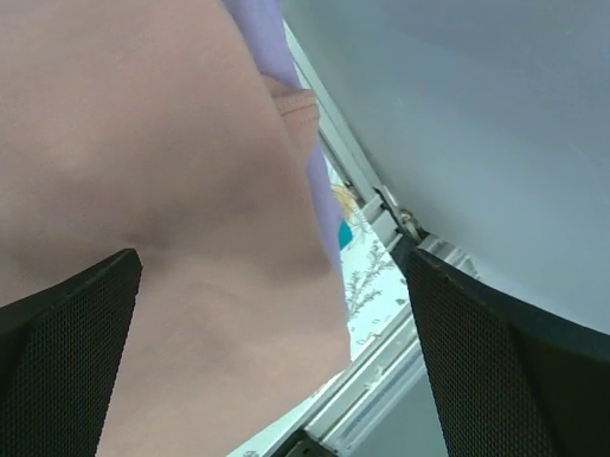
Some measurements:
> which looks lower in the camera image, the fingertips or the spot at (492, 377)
In the camera image, the spot at (492, 377) appears lower than the fingertips.
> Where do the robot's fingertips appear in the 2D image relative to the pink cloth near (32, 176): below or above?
The robot's fingertips appear below the pink cloth near (32, 176) in the 2D image.
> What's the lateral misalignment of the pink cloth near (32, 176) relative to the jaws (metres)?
I'd say 0.079 m left.
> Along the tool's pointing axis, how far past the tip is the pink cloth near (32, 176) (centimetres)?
I'd say 2.1 cm.
